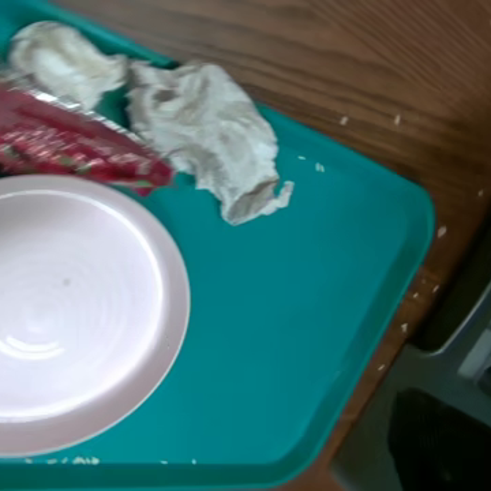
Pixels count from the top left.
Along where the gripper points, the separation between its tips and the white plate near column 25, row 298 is 15.4 cm.
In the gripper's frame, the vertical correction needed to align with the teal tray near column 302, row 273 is 10.3 cm down.
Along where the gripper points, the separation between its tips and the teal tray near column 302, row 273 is 23.7 cm.
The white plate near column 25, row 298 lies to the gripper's left.
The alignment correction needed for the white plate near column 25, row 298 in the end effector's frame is 9.3 cm to the left and 7.3 cm down.
